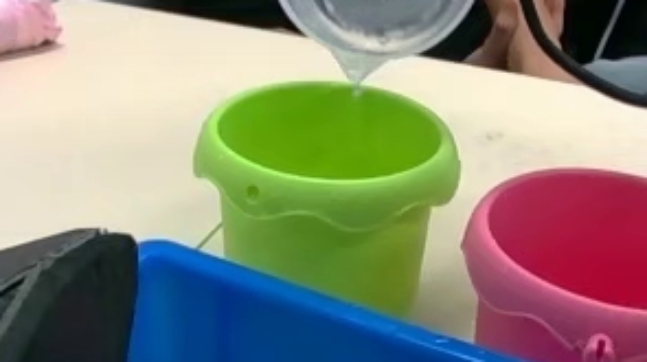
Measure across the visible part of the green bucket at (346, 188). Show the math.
Actual span ≈ 10.1 cm
Opposite edges: (200, 138), (428, 216)
Span in the image = √((428 − 200)² + (216 − 138)²) = 241 px
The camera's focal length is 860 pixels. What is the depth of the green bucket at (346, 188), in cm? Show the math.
Depth = focal length × actual span / span in the image = 860 × 10.1 / 241 = 36.0 cm
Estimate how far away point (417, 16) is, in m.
0.381
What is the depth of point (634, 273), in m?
0.362
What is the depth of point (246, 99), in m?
0.397
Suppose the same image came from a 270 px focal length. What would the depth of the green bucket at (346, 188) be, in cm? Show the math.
Depth = focal length × actual span / span in the image = 270 × 10.1 / 241 = 11.3 cm
